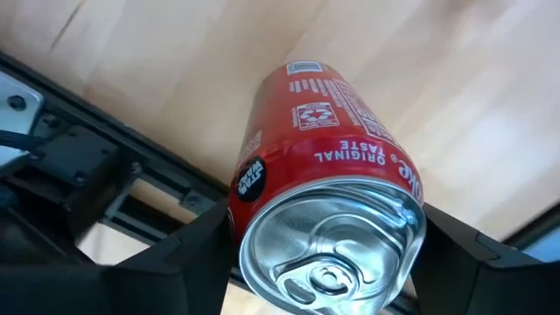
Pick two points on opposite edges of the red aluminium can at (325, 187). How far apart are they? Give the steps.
Physical span ≈ 5.4 cm
Endpoints: (230, 187), (422, 187)
Span in pixels = 422 - 230 = 192 px
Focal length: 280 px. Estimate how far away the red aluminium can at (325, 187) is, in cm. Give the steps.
Distance from the camera = focal length · physical span / span in pixels = 280 · 5.4 / 192 = 7.9 cm
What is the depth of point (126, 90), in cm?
19.0
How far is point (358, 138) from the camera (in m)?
0.08
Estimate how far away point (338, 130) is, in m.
0.08
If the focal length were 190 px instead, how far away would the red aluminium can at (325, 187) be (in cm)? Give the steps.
Distance from the camera = focal length · physical span / span in pixels = 190 · 5.4 / 192 = 5.3 cm
